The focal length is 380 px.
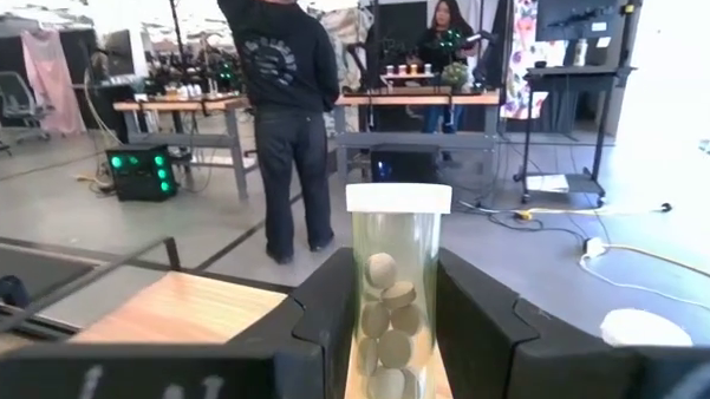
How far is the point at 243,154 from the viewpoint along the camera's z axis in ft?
12.585

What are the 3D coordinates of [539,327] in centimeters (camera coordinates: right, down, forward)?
(3.0, 2.1, 6.1)

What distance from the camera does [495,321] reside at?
67 millimetres

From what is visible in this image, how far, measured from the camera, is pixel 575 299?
1898mm

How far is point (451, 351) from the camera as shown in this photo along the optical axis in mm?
91

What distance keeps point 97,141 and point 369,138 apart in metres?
3.949

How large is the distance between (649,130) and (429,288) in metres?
5.257

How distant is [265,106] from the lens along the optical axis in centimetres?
203.2

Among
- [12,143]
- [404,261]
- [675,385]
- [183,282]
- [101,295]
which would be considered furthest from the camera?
[12,143]

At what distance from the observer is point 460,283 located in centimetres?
8.3

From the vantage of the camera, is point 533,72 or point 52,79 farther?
point 52,79

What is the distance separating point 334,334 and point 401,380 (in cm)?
4.7

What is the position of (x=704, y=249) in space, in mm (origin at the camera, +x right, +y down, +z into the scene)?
(2168, 312, 2313)

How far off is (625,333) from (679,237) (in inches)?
122.32

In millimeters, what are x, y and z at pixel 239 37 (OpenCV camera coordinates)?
(-563, -790, 1865)

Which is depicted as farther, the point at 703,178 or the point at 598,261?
the point at 703,178

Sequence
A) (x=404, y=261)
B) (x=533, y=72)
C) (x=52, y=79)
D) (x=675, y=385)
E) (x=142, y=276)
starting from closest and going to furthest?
(x=675, y=385) → (x=404, y=261) → (x=142, y=276) → (x=533, y=72) → (x=52, y=79)

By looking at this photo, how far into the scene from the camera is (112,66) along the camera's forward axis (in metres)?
4.110

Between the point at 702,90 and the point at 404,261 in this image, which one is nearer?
the point at 404,261

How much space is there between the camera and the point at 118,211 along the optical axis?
11.262 ft

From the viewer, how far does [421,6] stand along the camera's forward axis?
14.055 ft

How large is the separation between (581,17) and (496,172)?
1.339 m

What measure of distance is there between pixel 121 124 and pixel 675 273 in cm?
480.9
